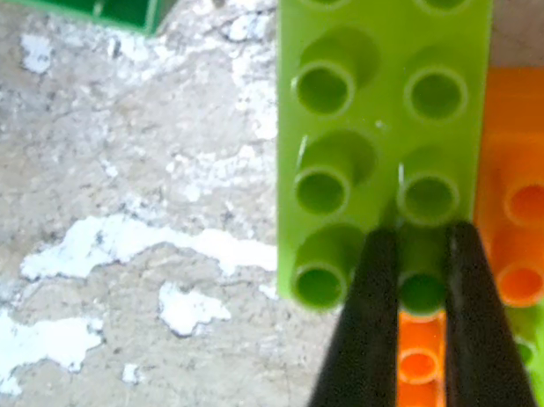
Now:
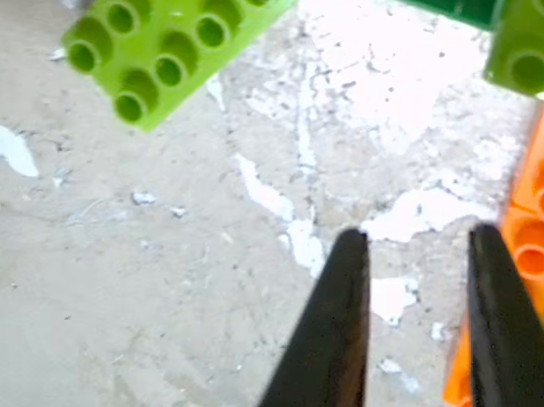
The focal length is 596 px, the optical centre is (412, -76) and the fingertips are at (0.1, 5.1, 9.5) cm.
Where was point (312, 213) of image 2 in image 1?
out of view
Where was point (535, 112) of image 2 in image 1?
[240, 123]
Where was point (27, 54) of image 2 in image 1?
out of view
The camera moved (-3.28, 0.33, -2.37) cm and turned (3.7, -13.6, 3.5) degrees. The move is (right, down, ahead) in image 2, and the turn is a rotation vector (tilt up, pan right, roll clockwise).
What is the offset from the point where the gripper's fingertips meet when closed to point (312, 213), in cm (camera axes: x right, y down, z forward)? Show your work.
In image 1: out of view, so can't triangulate
Depth ≈ 16.2 cm
Right of the camera ≈ -2.7 cm
Down from the camera ≈ 7.4 cm
Offset = (right, down, depth) − fingertips = (-2.7, 7.4, 16.2) − (0.1, 5.1, 9.5) = (-2.8, 2.3, 6.7) cm
Between the fingers? no
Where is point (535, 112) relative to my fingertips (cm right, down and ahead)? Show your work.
In image 1: (240, 123)
Lens distortion: small
Corrected for the turn = (240, 123) rotated by (-3.7, 13.6, -3.5) degrees = (397, 164)
Parallax in x = 397 − 535 = -138 px
Pixels from centre = 397 − 412 = -15 px
Depth = (focal length × move right − pixels from centre × move ahead) / parallax = (596 × (-3.28) − (-15) × (-2.37)) / (-138) = (-1954.88 − 35.55) / (-138) = -1990.43 / (-138) = 14.4 cm
Right of the camera ≈ 3.0 cm
Down from the camera ≈ 4.2 cm
Offset = (right, down, depth) − fingertips = (3.0, 4.2, 14.4) − (0.1, 5.1, 9.5) = (2.9, -0.9, 4.9) cm
Between the fingers? no
